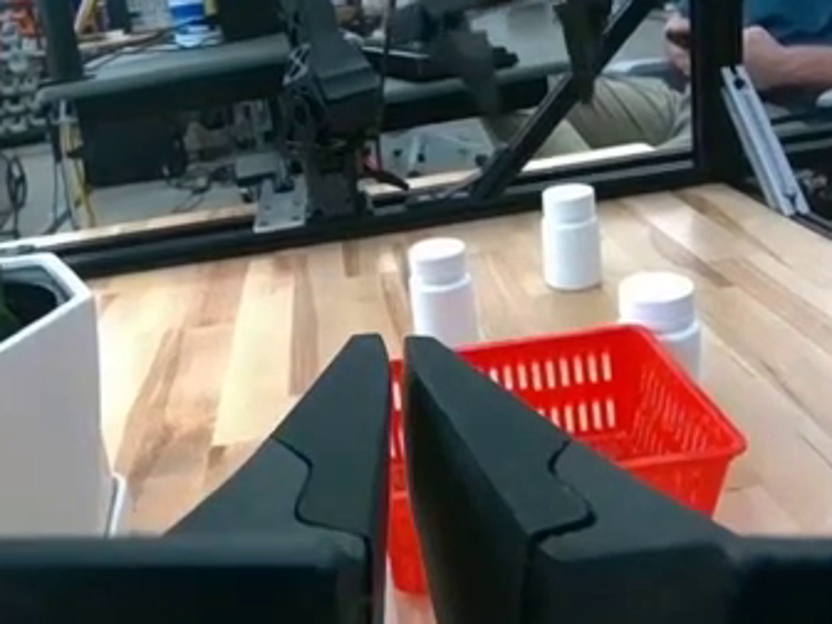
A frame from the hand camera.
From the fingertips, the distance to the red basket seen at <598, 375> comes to 33.9 centimeters.
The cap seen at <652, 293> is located 34.2 centimeters from the end effector's fingertips.
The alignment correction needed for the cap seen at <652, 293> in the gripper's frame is 15.9 centimeters to the right and 11.5 centimeters down.
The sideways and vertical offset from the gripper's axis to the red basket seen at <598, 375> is 13.2 centimeters to the right and 15.7 centimeters down.
